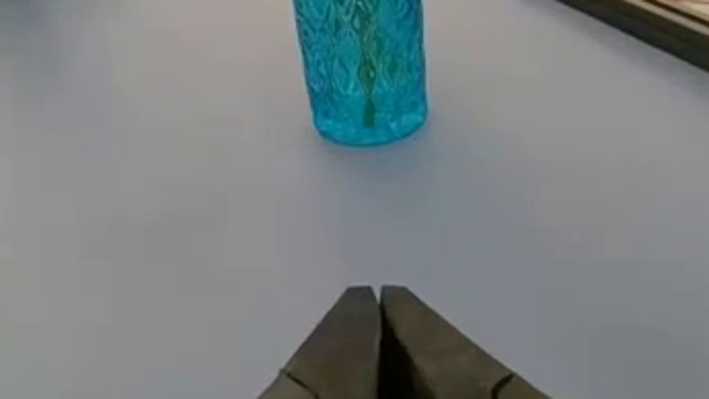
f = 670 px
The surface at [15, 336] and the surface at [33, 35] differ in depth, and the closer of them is the surface at [15, 336].
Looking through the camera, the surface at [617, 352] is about 23.8 cm away.
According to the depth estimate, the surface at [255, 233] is 31.0 cm from the camera.
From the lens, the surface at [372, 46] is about 32.9 cm away.
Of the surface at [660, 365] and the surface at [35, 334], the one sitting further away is the surface at [35, 334].
